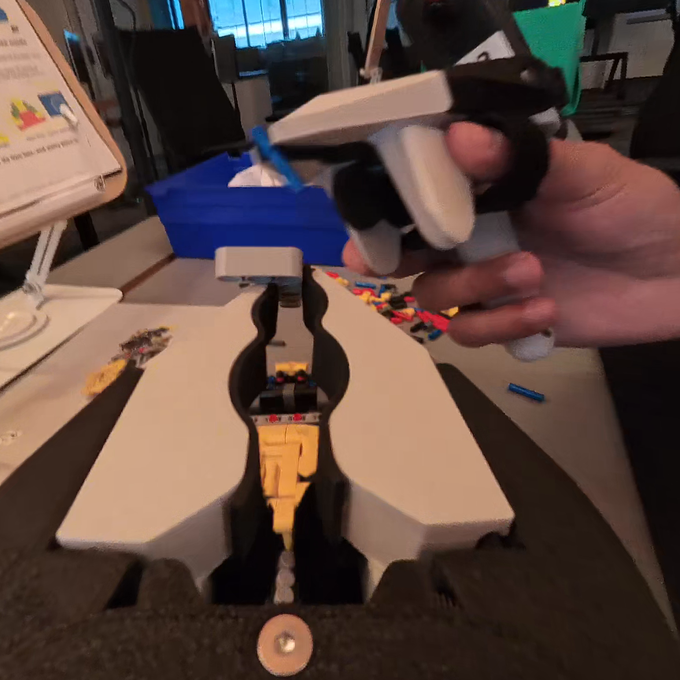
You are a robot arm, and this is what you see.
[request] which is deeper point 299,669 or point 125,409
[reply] point 125,409
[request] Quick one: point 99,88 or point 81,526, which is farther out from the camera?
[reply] point 99,88
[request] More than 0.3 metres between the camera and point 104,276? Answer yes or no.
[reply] Yes
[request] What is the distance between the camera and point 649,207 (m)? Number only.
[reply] 0.189
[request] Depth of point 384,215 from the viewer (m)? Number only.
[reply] 0.195
